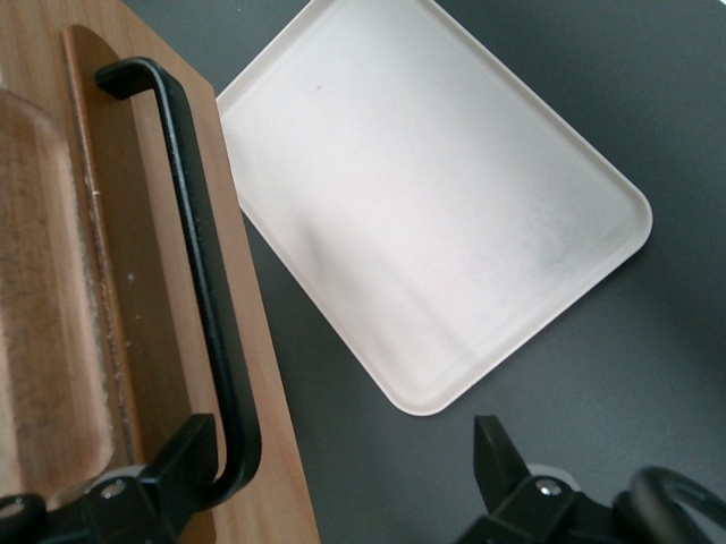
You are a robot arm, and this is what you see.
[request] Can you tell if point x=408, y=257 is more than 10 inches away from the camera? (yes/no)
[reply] yes
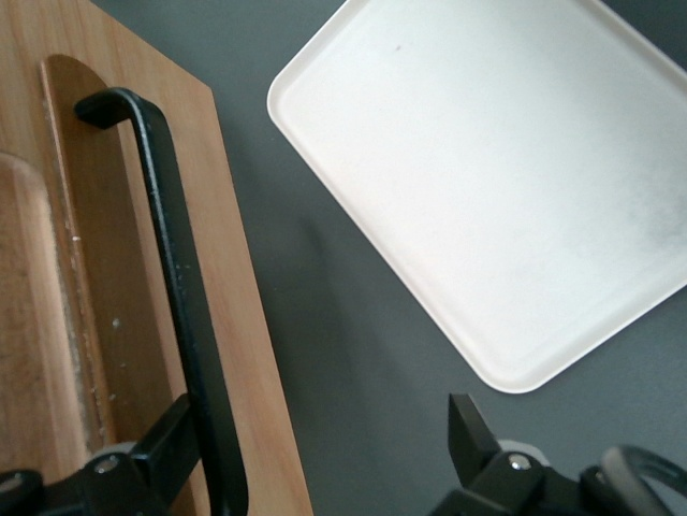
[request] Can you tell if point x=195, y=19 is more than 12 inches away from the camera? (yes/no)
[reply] yes
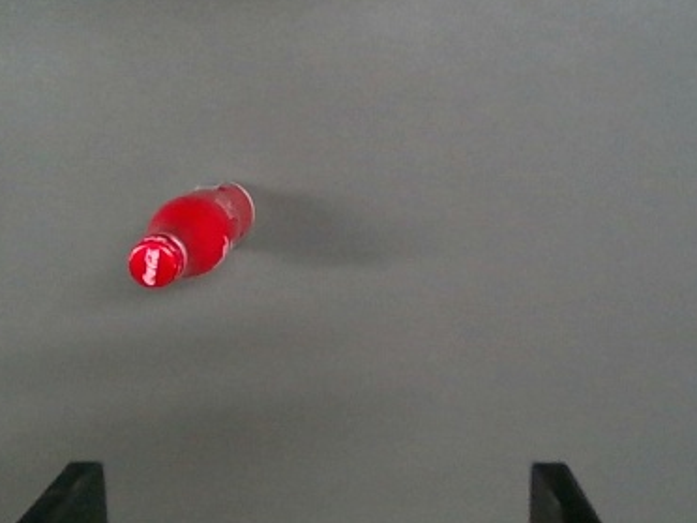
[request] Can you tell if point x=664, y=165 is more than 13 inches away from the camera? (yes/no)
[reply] yes
